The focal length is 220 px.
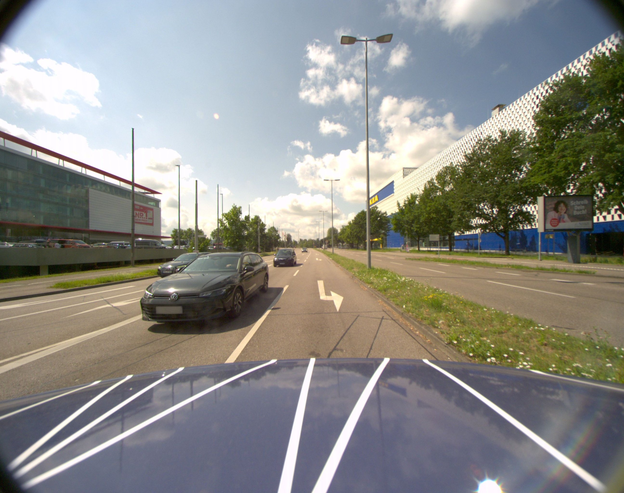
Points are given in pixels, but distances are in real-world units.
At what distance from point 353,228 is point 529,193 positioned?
163 ft

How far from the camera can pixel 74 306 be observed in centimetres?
711

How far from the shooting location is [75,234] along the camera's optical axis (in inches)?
2847

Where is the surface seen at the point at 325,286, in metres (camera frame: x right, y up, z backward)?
(0.52, -1.62, -9.50)

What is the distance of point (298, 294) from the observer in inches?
309

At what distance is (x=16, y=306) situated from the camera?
730 centimetres

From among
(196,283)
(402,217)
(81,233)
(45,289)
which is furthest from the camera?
(81,233)

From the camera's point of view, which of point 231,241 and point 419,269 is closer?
point 419,269

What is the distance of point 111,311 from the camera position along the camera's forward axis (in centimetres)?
641

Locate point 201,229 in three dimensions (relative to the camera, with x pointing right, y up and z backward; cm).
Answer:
(-1565, 270, -3060)

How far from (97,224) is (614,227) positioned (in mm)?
122216

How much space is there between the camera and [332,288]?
9.09 m

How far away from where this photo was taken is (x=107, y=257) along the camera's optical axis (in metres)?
20.9

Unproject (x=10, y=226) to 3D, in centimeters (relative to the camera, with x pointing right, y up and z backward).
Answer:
(-7208, 526, -5225)

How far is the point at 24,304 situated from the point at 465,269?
22.9 meters

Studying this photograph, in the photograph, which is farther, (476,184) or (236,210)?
(236,210)

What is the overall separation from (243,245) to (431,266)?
117 feet

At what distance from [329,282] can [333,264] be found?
10.4 metres

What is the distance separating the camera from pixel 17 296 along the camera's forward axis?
829cm

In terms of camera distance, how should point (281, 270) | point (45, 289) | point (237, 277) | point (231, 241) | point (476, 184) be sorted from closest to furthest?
1. point (237, 277)
2. point (45, 289)
3. point (281, 270)
4. point (476, 184)
5. point (231, 241)

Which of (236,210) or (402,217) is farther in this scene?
(402,217)

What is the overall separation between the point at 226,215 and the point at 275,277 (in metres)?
35.6

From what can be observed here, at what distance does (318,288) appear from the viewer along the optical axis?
8942 mm
